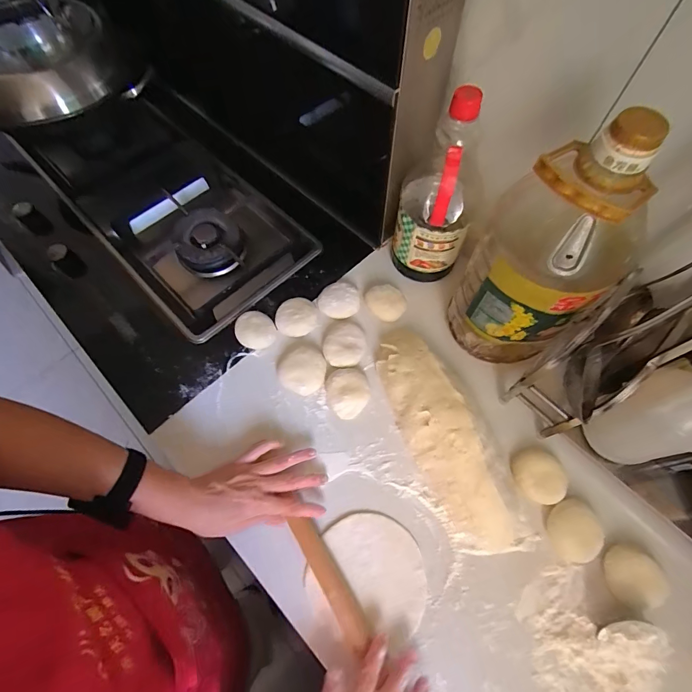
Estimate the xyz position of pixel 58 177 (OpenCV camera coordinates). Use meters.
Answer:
(-0.590, -0.346, 0.771)

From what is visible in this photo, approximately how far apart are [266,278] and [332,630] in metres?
0.522

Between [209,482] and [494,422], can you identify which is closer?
[209,482]

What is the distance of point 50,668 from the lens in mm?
225

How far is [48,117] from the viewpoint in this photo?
0.642 m

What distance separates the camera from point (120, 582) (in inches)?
15.16

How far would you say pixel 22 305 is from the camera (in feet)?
5.296

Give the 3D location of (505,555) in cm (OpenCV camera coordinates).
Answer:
(20.4, 26.8, 48.0)

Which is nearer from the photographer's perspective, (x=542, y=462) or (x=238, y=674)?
(x=542, y=462)

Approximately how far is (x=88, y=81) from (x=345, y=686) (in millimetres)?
973

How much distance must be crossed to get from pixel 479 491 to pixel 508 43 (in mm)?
525

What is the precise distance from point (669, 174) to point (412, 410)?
39.1 centimetres

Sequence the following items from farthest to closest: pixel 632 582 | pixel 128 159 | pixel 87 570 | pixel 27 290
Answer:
1. pixel 27 290
2. pixel 128 159
3. pixel 632 582
4. pixel 87 570

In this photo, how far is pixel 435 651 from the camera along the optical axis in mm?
439

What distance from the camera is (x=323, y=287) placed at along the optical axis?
64.4cm

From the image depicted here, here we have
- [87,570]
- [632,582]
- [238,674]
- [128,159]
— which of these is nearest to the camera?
[87,570]

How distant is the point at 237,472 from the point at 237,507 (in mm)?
43

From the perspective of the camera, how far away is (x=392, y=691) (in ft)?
1.291

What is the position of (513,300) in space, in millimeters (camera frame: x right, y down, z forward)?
(193, -52, 432)

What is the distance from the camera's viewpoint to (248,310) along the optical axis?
62.1cm

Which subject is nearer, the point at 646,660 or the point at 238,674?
the point at 646,660

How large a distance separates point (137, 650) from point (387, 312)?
19.79 inches

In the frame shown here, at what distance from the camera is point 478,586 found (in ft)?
1.528
